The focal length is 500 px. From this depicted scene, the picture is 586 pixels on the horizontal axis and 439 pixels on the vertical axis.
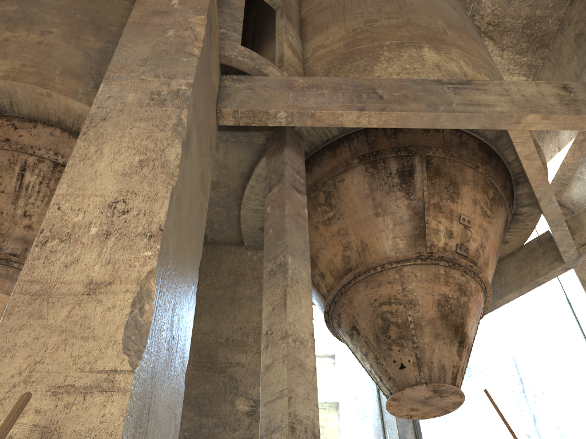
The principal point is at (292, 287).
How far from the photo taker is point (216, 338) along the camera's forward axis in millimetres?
6340

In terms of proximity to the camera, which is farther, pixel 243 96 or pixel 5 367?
pixel 243 96

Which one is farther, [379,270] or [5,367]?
[379,270]

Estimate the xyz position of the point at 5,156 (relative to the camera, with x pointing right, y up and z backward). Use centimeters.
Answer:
(-312, 143, -546)

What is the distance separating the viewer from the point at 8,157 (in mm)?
5466

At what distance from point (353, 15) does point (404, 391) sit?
492 cm

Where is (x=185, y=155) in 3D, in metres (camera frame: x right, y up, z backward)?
(-0.68, 0.84, -3.19)

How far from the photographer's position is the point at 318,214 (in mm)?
5961

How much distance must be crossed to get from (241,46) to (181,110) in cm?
246

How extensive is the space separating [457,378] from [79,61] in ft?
18.2

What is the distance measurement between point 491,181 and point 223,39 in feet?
11.2

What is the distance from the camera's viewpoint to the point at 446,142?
5.73 m

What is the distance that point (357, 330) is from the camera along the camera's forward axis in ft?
18.4

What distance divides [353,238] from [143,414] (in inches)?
152

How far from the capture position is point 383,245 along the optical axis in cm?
547

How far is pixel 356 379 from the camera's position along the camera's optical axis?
4591cm

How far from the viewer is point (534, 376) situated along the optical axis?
4825 cm

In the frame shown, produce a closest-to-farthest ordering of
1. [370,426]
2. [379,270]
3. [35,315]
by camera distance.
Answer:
1. [35,315]
2. [379,270]
3. [370,426]

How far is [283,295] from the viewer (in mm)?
4167

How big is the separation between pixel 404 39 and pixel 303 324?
160 inches

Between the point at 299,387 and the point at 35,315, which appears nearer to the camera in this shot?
the point at 35,315

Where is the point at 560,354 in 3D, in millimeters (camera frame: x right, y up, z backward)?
(25317, -6372, -47591)

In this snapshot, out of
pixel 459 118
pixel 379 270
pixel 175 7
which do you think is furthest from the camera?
pixel 379 270
